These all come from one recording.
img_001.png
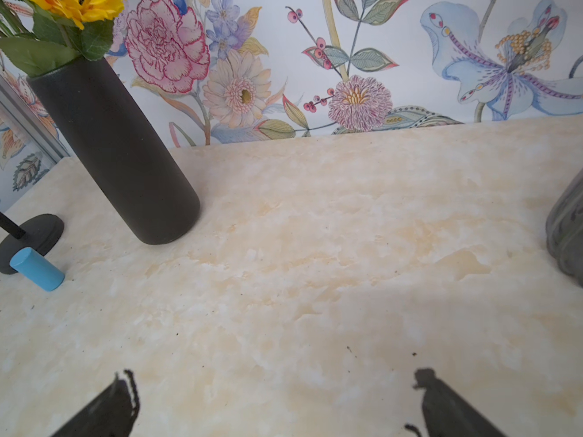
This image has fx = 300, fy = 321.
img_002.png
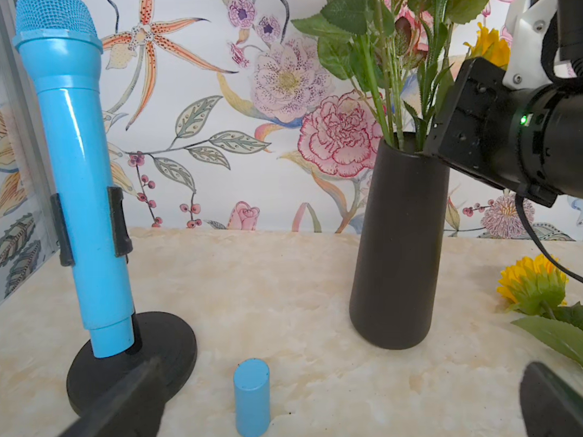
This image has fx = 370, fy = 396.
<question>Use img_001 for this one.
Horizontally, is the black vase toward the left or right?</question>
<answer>left</answer>
